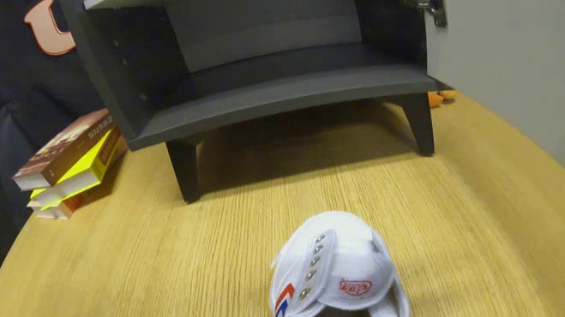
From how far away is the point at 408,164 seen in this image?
32.8 cm

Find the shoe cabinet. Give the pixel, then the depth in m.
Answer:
(256, 36), 0.479 m

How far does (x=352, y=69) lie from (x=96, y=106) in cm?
78.8

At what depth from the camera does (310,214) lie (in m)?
0.29

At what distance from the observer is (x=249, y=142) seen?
450mm

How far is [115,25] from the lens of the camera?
24.9cm

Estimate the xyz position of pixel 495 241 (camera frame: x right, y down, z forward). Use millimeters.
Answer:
(210, 79, 205)

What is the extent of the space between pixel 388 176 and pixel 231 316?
244mm

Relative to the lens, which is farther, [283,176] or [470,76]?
[283,176]

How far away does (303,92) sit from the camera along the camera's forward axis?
282mm

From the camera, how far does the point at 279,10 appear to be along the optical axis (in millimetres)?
450

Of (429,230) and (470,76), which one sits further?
(429,230)

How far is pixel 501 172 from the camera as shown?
0.920 feet

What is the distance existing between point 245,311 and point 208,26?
0.52 meters

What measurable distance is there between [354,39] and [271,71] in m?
0.22

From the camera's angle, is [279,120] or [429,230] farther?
[279,120]

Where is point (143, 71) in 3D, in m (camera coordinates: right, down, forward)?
(-0.177, -0.139, 0.321)

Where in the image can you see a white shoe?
[340,287]

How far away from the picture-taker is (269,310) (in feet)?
0.66

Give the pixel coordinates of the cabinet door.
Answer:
(539, 54)
